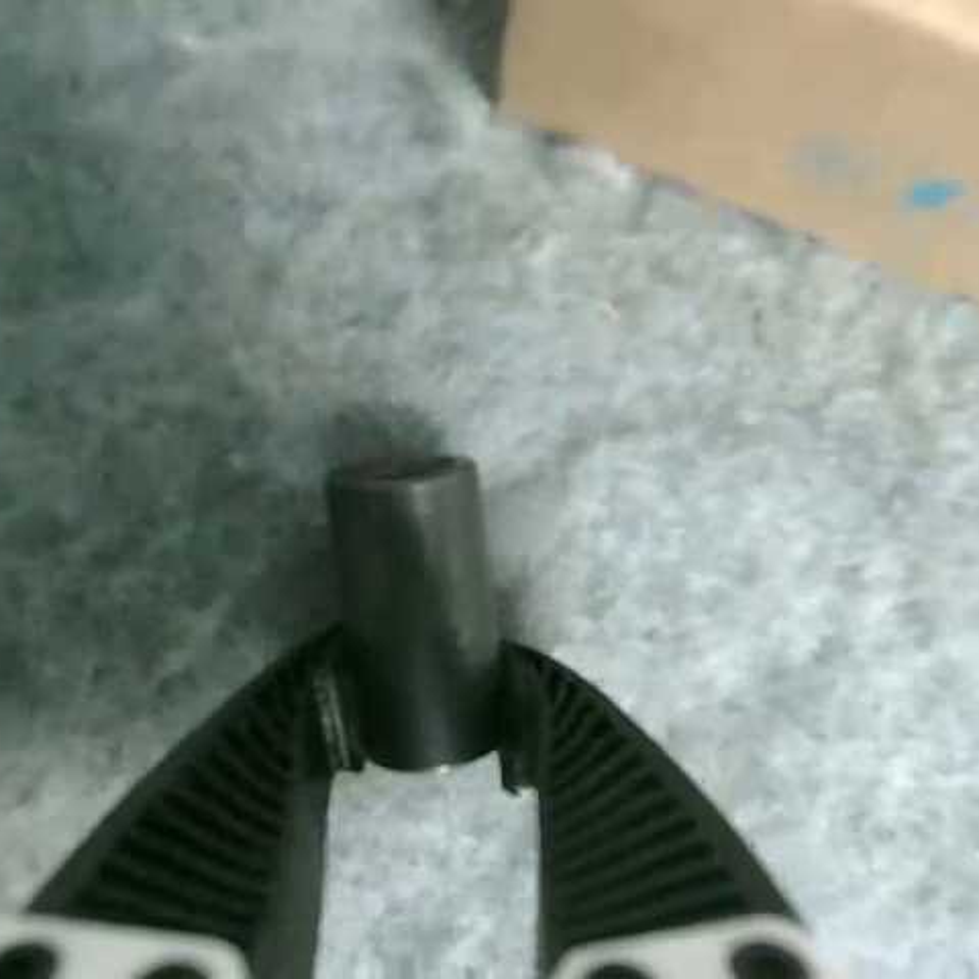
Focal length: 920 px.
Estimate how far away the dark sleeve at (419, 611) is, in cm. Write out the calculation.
Physical size ≈ 1.8 cm
Opposite edges: (347, 622), (494, 600)
Size in pixels = sqrt((494 - 347)^2 + (622 - 600)^2) = 149 px
Depth = focal length * physical size / size in pixels = 920 * 1.8 / 149 = 11.1 cm
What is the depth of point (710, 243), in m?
0.123
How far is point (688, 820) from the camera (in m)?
0.090
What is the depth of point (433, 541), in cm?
10.4
